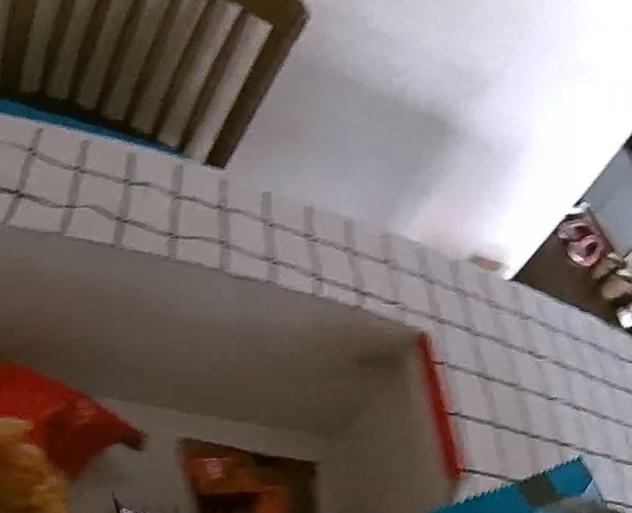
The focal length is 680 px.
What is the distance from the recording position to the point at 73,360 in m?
0.31

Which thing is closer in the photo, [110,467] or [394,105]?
[110,467]

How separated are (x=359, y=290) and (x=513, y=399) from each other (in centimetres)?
15.2

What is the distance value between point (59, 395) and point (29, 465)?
3.6cm

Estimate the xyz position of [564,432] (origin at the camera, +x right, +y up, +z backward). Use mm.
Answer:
(212, -135, -529)

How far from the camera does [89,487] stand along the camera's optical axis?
0.971 ft

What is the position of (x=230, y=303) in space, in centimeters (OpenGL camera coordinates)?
(-3.9, -2.2, -31.1)

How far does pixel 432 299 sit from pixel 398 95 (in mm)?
711

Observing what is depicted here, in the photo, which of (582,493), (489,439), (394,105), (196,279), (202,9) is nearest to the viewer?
(582,493)

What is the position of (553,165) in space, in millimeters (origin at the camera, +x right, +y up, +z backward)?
(489, 196, -1336)

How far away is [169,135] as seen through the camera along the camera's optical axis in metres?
1.09

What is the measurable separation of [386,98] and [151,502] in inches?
39.08

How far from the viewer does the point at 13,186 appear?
418 mm

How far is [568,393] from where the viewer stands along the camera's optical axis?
56.9cm

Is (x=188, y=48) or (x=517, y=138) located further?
(x=517, y=138)

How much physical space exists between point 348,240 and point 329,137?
71.0 cm

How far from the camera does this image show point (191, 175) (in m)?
0.52

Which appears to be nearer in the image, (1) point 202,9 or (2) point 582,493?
(2) point 582,493

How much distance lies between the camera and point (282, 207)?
54.5 centimetres

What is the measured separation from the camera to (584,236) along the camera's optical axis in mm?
2675

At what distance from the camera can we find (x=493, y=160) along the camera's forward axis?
1.31m

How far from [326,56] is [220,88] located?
0.684 ft

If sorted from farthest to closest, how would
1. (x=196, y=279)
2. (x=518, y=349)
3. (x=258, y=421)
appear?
(x=518, y=349), (x=258, y=421), (x=196, y=279)
